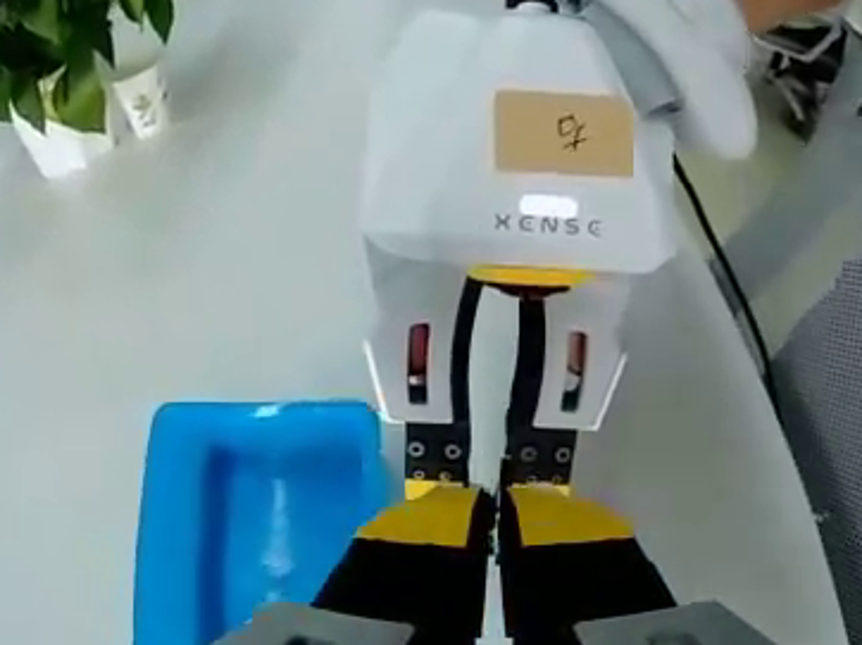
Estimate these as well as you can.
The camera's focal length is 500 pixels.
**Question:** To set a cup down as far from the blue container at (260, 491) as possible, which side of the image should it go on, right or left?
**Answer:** right

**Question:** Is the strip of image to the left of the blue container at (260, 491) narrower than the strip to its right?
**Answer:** yes

